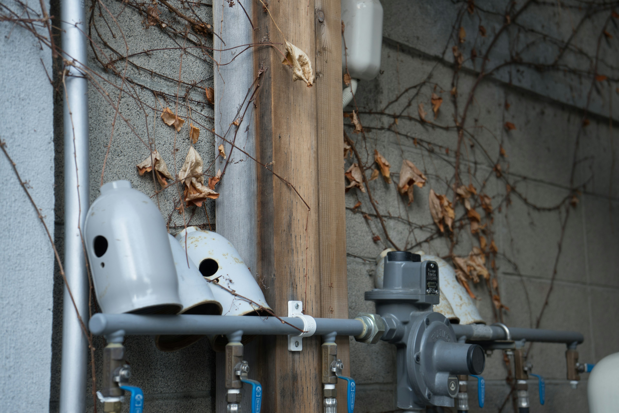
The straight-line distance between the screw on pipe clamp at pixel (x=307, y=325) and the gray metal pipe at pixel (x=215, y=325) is 16.3 cm.
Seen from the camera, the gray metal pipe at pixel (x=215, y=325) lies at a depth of 119.7 cm.
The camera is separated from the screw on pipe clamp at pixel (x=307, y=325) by 130.6 cm.
